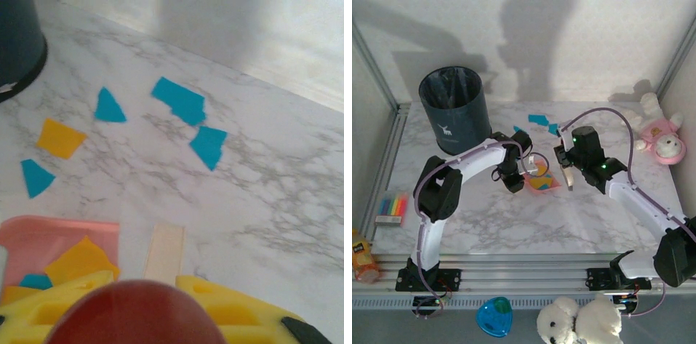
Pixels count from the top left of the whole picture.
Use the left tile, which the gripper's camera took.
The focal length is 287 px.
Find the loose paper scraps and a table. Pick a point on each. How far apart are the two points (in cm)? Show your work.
Loose paper scraps: pixel (60, 137), depth ≈ 36.9 cm
Table: pixel (288, 204), depth ≈ 35.4 cm
Gap in the image plane ≈ 29.9 cm
Depth gap = 36.9 - 35.4 = 1.5 cm
Distance = sqrt(gap in the image plane^2 + depth gap^2) = sqrt(29.9^2 + 1.5^2) = 29.9 cm
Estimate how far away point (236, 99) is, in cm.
43.5
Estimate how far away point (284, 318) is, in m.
0.063
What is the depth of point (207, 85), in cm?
44.5
